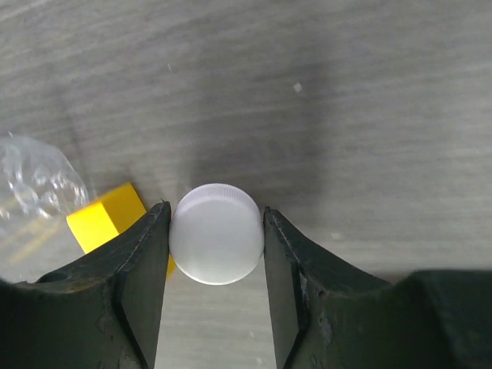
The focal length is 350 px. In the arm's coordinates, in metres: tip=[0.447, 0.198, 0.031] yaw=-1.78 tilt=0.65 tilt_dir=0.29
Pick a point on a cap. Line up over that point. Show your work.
Cap: pixel (215, 231)
Where the gripper would land: (216, 215)
Gap right in the image ≈ 0.006 m
Gap up in the image ≈ 0.000 m
Image right, in the arm's axes = (cos(yaw), sin(yaw)) = (cos(-1.78), sin(-1.78)) = (-0.208, -0.978)
Image up, in the arm's axes = (-sin(yaw), cos(yaw)) = (0.978, -0.208)
Move = gap right × image right + gap up × image up = 0.006 × (-0.208, -0.978) + 0.000 × (0.978, -0.208) = (-0.001, -0.006) m
Target = tip + move = (0.447, 0.198) + (-0.001, -0.006) = (0.446, 0.192) m
Length of the move = √((-0.001)² + (-0.006)²) = 0.006 m
Lined up to begin with (within 0.02 m)? 0.006 < 0.02, so yes
